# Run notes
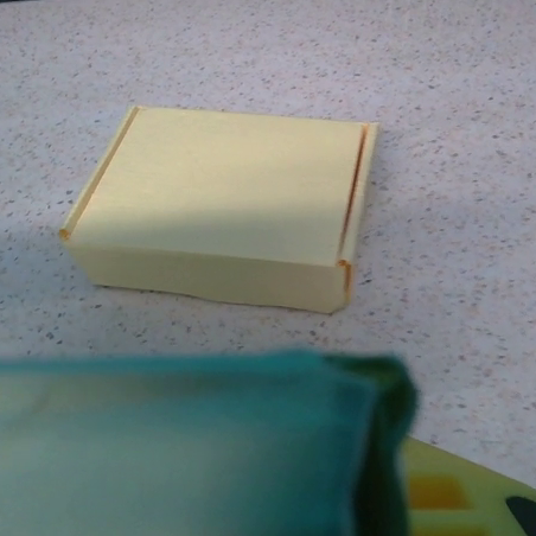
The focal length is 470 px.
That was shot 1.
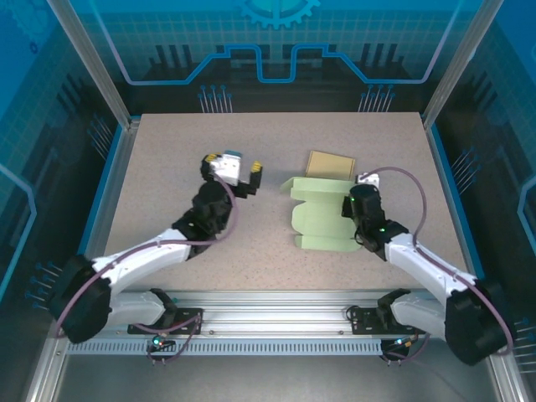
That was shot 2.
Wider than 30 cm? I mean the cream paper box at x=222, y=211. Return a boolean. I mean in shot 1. False
